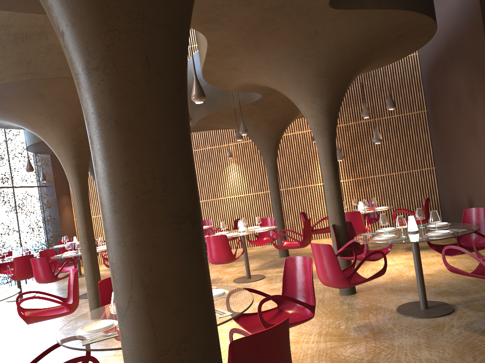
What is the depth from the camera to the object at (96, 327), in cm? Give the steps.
Opposite edges: (76, 331), (117, 322)
True size parallel to the image plane ≈ 34.5 cm
Size in pixels = sqrt((117 - 76)^2 + (331 - 322)^2) = 42 px
Focal length ≈ 420 px
Depth = focal length * true size / size in pixels = 420 * 34.5 / 42 = 345.0 cm
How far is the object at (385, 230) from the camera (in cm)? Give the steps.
Opposite edges: (375, 230), (396, 229)
True size parallel to the image plane ≈ 32.4 cm
Size in pixels = sqrt((396 - 375)^2 + (230 - 229)^2) = 21 px
Depth = focal length * true size / size in pixels = 420 * 32.4 / 21 = 648.0 cm
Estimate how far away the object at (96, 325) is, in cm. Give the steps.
Opposite edges: (76, 331), (117, 322)
True size parallel to the image plane ≈ 33.9 cm
Size in pixels = sqrt((117 - 76)^2 + (331 - 322)^2) = 42 px
Depth = focal length * true size / size in pixels = 420 * 33.9 / 42 = 339.0 cm
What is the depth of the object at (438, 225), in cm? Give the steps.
Opposite edges: (427, 226), (450, 223)
True size parallel to the image plane ≈ 34.6 cm
Size in pixels = sqrt((450 - 427)^2 + (226 - 223)^2) = 23 px
Depth = focal length * true size / size in pixels = 420 * 34.6 / 23 = 631.8 cm
